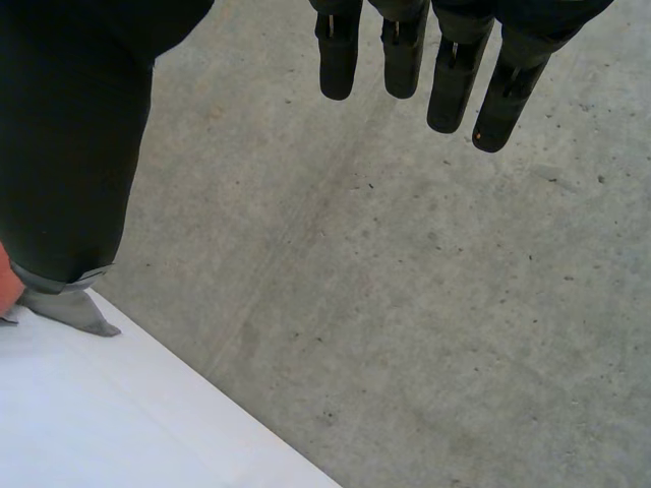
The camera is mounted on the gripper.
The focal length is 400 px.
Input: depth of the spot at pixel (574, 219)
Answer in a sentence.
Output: By my estimate, the spot at pixel (574, 219) is 58.0 cm from the camera.
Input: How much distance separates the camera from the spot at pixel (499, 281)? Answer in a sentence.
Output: Looking through the camera, the spot at pixel (499, 281) is about 59.4 cm away.
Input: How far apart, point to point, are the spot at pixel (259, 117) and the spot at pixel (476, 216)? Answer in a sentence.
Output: Going straight from the spot at pixel (259, 117) to the spot at pixel (476, 216) covers 41.1 cm.
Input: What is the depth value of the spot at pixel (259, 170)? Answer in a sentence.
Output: In this image, the depth of the spot at pixel (259, 170) is roughly 71.1 cm.
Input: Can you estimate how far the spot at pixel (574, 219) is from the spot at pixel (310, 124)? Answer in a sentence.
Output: The straight-line distance between the spot at pixel (310, 124) and the spot at pixel (574, 219) is 44.0 cm.
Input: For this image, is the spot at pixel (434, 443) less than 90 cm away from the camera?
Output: yes
